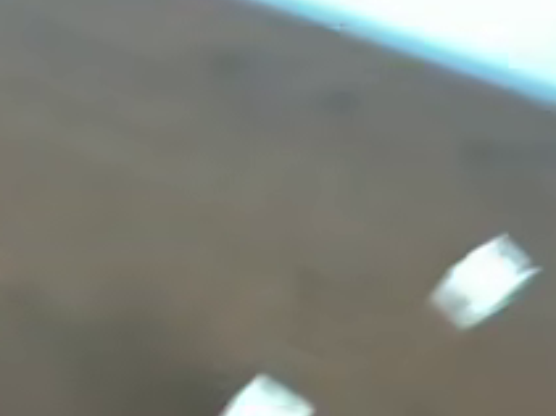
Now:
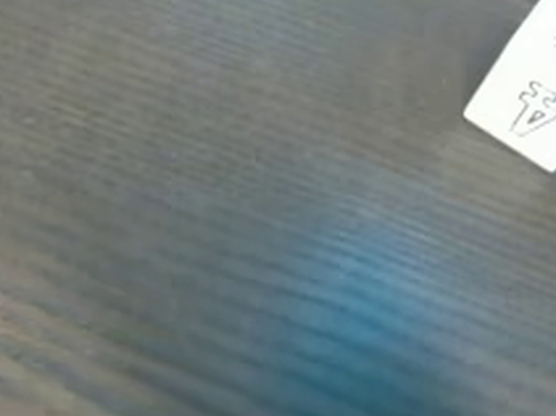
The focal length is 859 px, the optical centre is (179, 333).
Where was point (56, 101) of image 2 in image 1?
out of view
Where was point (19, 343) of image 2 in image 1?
out of view
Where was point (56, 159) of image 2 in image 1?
out of view
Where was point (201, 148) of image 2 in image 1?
out of view
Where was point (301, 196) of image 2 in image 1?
out of view
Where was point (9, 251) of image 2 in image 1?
out of view
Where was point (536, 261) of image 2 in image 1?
out of view
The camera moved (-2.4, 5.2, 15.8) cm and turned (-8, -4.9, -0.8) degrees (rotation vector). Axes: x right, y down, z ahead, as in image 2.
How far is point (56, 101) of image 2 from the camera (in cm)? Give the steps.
Match in image 1: out of view, so can't triangulate
Depth by eye ≈ 22.5 cm
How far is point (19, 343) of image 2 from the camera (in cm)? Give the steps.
Match in image 1: out of view, so can't triangulate
Depth by eye ≈ 19.4 cm
